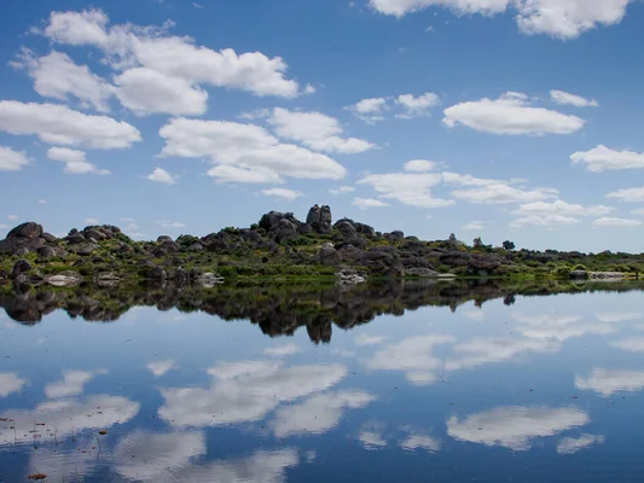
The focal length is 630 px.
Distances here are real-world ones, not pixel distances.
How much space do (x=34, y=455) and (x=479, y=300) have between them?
5413 centimetres

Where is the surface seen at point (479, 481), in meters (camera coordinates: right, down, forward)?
(3.52, 5.38, 14.07)

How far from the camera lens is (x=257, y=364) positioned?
28584 mm

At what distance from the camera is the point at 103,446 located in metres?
16.6

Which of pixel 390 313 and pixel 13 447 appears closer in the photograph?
pixel 13 447

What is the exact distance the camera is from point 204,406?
2084 cm

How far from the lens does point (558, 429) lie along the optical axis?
58.9ft

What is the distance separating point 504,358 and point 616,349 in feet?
21.9

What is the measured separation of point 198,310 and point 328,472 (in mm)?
41312

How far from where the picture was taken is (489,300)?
2558 inches

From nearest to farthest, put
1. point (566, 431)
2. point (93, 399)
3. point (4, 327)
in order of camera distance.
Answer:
point (566, 431) < point (93, 399) < point (4, 327)

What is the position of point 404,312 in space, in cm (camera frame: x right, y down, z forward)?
(678, 585, 5172)

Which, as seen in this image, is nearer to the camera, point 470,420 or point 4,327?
point 470,420

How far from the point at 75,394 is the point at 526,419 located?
15.7 meters

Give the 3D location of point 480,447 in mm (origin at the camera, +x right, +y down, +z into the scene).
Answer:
(4147, 5403, 16442)

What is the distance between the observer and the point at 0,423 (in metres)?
18.9

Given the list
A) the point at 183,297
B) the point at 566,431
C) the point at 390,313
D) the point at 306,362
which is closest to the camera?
the point at 566,431

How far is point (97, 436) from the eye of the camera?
17.5 metres

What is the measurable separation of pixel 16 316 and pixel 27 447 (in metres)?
36.9

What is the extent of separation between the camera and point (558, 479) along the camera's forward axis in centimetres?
1418

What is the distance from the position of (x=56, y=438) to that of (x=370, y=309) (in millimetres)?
38168

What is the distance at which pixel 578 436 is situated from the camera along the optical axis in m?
17.3
